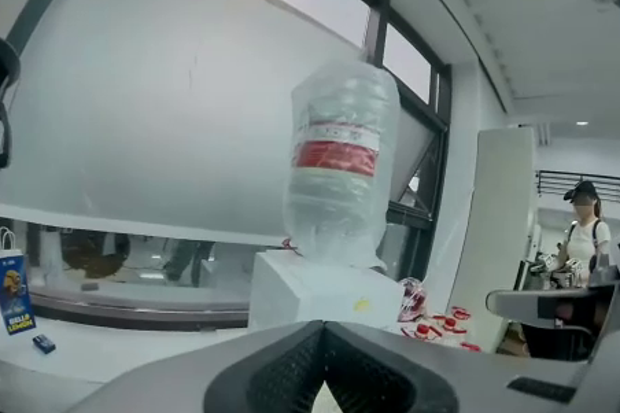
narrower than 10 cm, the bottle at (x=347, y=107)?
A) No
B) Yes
A
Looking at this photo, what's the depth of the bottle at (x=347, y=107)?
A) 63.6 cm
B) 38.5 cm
B
